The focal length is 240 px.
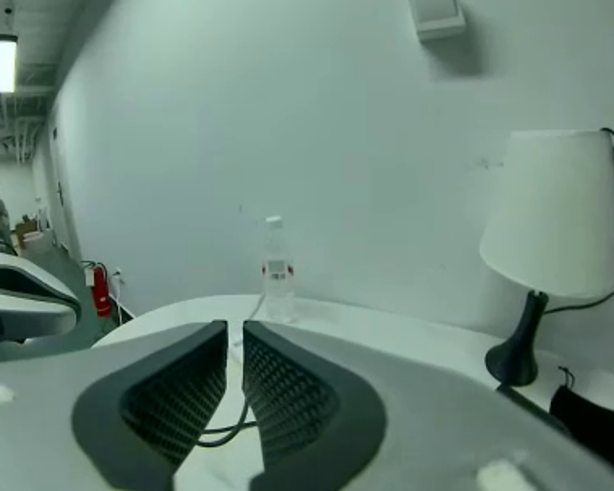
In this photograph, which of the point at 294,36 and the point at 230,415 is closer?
the point at 230,415

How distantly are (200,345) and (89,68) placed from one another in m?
1.99

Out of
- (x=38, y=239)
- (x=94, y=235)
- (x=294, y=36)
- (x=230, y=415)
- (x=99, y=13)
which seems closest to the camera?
(x=230, y=415)

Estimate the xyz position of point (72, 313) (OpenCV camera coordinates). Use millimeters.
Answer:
(-179, 64, 137)

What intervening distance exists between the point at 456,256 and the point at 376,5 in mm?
506

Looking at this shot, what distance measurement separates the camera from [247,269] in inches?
29.04

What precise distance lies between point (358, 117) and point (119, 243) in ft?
5.05

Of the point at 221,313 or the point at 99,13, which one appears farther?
the point at 99,13

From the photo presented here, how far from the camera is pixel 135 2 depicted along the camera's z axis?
0.58 metres

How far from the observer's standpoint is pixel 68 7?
0.75m

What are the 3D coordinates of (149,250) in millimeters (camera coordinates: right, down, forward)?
(-758, 46, 1038)

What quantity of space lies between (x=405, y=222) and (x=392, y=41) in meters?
0.35

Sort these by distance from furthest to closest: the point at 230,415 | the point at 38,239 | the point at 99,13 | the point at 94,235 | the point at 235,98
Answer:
the point at 38,239, the point at 94,235, the point at 99,13, the point at 235,98, the point at 230,415

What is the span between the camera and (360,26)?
0.38m

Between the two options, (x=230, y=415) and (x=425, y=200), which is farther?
(x=425, y=200)

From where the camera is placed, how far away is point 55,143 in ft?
5.95

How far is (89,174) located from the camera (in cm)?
129.3

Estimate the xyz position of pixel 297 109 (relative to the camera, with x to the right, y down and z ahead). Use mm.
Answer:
(-10, -305, 505)

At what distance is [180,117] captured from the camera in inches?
26.56

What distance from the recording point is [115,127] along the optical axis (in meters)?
0.92

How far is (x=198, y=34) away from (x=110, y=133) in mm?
868

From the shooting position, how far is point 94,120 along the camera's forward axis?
1.04 meters

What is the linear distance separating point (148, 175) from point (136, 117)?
0.917ft
